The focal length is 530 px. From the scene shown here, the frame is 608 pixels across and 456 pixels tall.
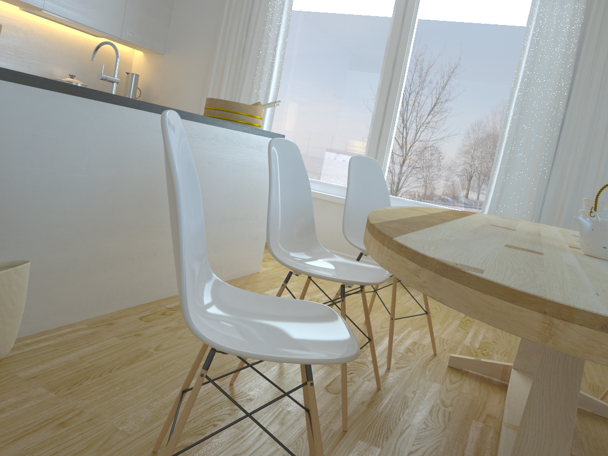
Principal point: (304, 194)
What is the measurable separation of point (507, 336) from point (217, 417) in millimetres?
2144

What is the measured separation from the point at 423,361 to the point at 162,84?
388 cm

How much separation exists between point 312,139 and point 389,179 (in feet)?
2.58

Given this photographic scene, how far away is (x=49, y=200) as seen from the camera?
1.93m

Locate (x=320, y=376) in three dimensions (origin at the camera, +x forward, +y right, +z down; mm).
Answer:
(2092, 67, 724)

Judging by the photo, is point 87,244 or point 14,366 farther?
point 87,244

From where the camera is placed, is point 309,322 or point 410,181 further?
point 410,181

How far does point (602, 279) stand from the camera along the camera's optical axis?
40.8 inches

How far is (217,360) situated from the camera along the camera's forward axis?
6.76ft

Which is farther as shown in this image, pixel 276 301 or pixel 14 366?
pixel 14 366

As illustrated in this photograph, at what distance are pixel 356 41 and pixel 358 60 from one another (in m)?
0.16

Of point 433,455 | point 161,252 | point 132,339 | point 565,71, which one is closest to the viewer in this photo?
point 433,455

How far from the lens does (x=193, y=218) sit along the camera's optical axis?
1284 mm

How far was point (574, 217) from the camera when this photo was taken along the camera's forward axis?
4.79 feet

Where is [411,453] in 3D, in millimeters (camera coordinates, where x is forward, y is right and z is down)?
(1650, 336, 811)

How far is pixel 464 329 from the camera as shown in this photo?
3138mm

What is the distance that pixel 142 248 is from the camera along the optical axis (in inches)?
96.7

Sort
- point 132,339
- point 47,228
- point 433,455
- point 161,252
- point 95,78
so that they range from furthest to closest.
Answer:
point 95,78, point 161,252, point 132,339, point 47,228, point 433,455

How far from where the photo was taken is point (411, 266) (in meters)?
0.97

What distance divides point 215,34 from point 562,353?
449 cm

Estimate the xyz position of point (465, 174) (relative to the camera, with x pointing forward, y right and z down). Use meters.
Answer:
(4.14, 1.28, -0.16)

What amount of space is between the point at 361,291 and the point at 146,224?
1076 millimetres

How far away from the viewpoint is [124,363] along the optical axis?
1.89 meters
